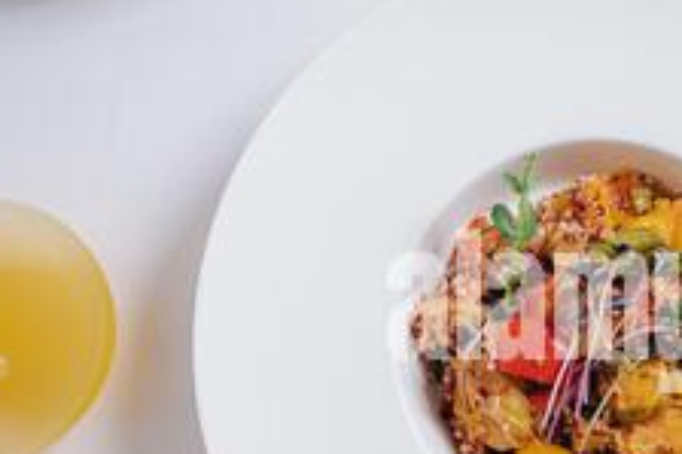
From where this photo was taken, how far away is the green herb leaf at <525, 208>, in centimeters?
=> Roughly 59.3cm.
